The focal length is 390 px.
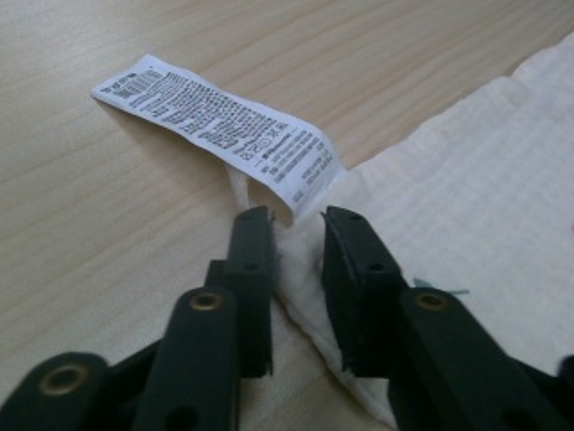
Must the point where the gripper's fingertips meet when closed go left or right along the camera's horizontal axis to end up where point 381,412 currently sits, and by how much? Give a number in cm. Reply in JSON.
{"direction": "right", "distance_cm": 1.9}

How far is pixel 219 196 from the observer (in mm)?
119

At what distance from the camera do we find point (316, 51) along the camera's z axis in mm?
168

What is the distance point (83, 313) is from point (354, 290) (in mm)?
71

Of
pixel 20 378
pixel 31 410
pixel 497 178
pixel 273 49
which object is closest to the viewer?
pixel 31 410

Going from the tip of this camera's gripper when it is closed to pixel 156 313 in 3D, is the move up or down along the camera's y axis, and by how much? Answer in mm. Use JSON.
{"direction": "down", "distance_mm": 19}

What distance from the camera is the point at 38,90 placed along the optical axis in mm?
130

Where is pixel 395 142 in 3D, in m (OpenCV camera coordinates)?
(0.041, -0.028, 0.150)

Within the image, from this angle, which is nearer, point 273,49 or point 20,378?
point 20,378

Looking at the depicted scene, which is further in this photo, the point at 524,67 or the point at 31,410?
the point at 524,67

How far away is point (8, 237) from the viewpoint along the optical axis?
0.103 meters

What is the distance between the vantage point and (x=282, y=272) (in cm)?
9.6

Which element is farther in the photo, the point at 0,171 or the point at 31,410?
the point at 0,171

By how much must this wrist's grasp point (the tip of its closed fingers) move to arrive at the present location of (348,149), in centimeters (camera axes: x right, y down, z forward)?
(2.1, -3.1, 3.0)

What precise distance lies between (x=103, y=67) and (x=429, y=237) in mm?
128

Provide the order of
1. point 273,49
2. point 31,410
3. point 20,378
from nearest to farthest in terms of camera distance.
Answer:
point 31,410, point 20,378, point 273,49

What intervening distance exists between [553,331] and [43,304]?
5.15 inches

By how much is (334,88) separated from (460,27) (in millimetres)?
88

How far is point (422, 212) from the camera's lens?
0.392 feet

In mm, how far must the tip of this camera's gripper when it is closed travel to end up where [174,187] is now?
42

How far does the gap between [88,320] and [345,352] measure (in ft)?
0.216

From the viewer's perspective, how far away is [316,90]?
0.156 metres

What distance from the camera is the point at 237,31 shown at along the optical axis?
165mm

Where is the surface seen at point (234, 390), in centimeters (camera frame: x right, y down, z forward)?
(-0.7, 2.4, 5.3)

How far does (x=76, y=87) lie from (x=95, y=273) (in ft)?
0.238

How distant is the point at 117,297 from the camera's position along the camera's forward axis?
0.335 feet

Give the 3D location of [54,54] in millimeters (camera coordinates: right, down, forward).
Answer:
(-87, -60, 139)
